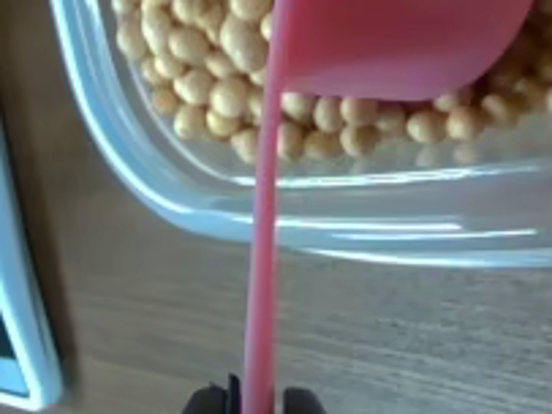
i need the depth for the spot at column 284, row 317
Use metres. Roughly is fine. Answer in JSON. -> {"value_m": 0.26}
Say which is nearer to the lens: the spot at column 197, row 107 or the spot at column 537, row 249. Answer in JSON. -> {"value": "spot at column 537, row 249"}
how far away is the spot at column 82, row 66 from the camera in this shot
Use metres. Roughly is fine. Answer in JSON. -> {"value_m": 0.17}
What distance separates the spot at column 537, row 249 from the spot at column 82, row 66? Use metres. Roughly is fine. Answer in JSON. -> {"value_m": 0.10}
Say the depth of the spot at column 523, row 232. Use metres. Roughly is fine. Answer in JSON. -> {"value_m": 0.11}
